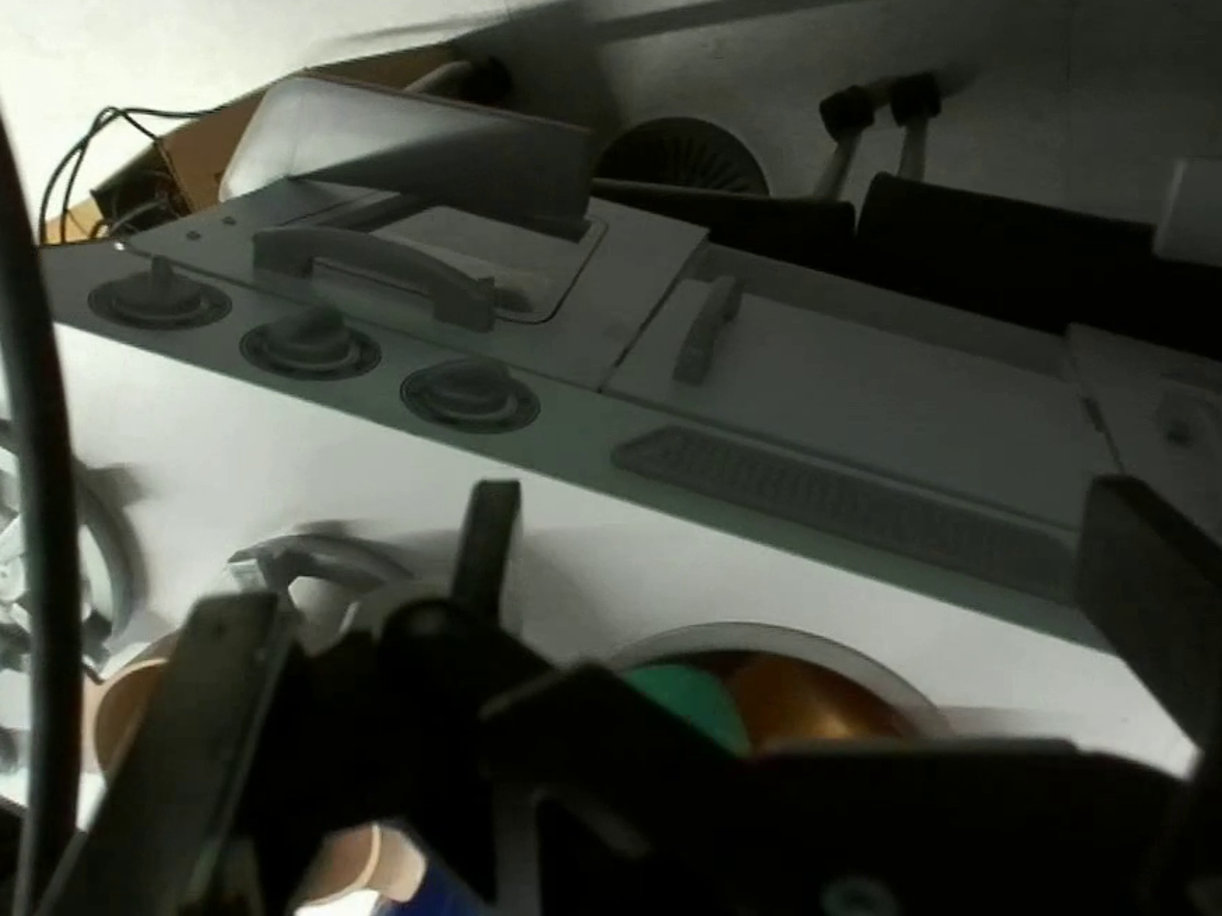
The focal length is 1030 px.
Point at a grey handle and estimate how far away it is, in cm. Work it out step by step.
Pixel: (291, 249)
Edges: (255, 234), (496, 303)
Size in pixels = sqrt((496 - 255)**2 + (303 - 234)**2) = 251 px
Real size ~ 13.2 cm
Distance from the camera = focal length * real size / size in pixels = 1030 * 13.2 / 251 = 54.2 cm
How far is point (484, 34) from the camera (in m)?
1.280
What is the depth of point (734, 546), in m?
0.373
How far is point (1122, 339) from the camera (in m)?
0.686
